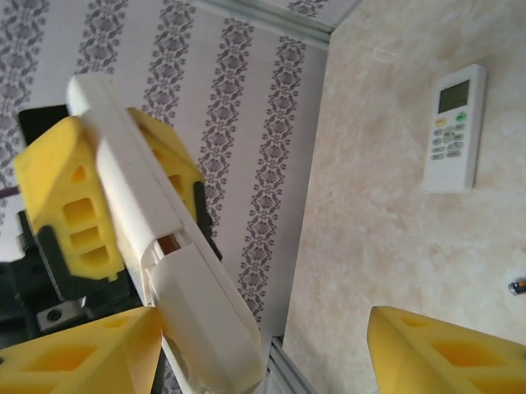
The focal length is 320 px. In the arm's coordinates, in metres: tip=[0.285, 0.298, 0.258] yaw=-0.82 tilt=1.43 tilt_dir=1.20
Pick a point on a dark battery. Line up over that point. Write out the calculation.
Dark battery: at (518, 287)
Spot straight below the gripper: (265, 322)
Gap right in the image ≈ -0.077 m, ignoring height (the point only appears right of the landing spot because of the viewpoint)
Gap up in the image ≈ 0.069 m
Image right, in the arm's axes = (cos(yaw), sin(yaw)) = (cos(-0.82), sin(-0.82)) = (0.682, -0.731)
Image up, in the arm's axes = (-sin(yaw), cos(yaw)) = (0.731, 0.682)
Move = gap right × image right + gap up × image up = -0.077 × (0.682, -0.731) + 0.069 × (0.731, 0.682) = (-0.002, 0.103) m
Target = tip + move = (0.285, 0.298) + (-0.002, 0.103) = (0.283, 0.401) m
Distance to move = √((-0.002)² + 0.103²) = 0.103 m
Lined up before the move (within 0.02 m)? 0.103 ≥ 0.02, so no
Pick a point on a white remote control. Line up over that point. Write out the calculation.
White remote control: at (459, 92)
Spot straight below the gripper: (265, 322)
Gap right in the image ≈ -0.031 m, ignoring height (the point only appears right of the landing spot because of the viewpoint)
Gap up in the image ≈ 0.261 m
Image right, in the arm's axes = (cos(yaw), sin(yaw)) = (cos(-0.82), sin(-0.82)) = (0.682, -0.731)
Image up, in the arm's axes = (-sin(yaw), cos(yaw)) = (0.731, 0.682)
Move = gap right × image right + gap up × image up = -0.031 × (0.682, -0.731) + 0.261 × (0.731, 0.682) = (0.170, 0.201) m
Target = tip + move = (0.285, 0.298) + (0.170, 0.201) = (0.455, 0.499) m
Distance to move = √(0.170² + 0.201²) = 0.263 m
Lined up before the move (within 0.02 m)? 0.263 ≥ 0.02, so no
